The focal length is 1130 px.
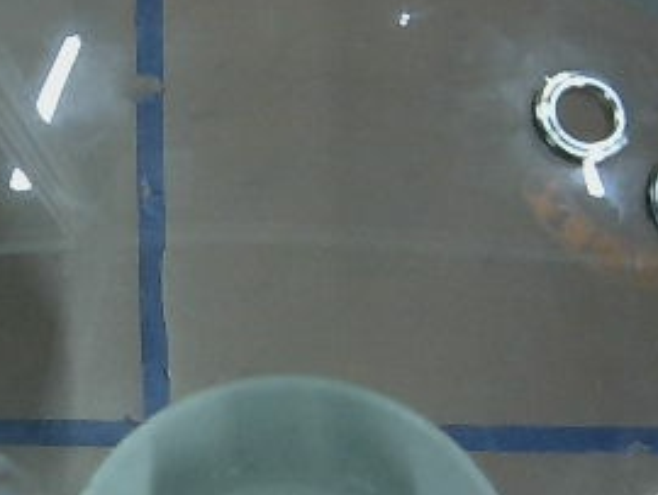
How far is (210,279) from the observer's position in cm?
42.1

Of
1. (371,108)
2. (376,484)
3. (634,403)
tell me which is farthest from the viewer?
(634,403)

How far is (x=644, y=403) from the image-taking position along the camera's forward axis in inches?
16.69

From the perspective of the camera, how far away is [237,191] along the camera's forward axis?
16.26 inches

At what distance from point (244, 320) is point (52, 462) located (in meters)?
0.091

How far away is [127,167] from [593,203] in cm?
16.6

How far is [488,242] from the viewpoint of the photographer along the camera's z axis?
0.413m

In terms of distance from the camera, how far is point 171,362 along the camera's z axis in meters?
0.424

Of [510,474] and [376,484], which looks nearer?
[376,484]

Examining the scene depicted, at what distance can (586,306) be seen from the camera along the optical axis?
418 millimetres

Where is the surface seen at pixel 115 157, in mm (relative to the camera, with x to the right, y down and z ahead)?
(-78, -33, 407)

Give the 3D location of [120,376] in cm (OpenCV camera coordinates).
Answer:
(-7.9, 4.9, 42.4)

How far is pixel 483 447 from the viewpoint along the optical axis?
0.426 m

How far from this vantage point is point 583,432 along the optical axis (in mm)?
426

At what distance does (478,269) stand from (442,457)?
0.837 feet

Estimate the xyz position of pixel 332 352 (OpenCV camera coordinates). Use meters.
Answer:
(0.001, 0.039, 0.423)

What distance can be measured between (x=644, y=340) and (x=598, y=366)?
0.062 ft

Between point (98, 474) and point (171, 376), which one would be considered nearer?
point (98, 474)

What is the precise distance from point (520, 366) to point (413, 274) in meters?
0.051

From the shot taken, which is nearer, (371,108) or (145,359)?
(371,108)

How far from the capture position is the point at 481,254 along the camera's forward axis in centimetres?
41.5

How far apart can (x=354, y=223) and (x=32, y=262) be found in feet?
0.393

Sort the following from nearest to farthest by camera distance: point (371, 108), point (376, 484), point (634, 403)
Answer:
point (376, 484) < point (371, 108) < point (634, 403)
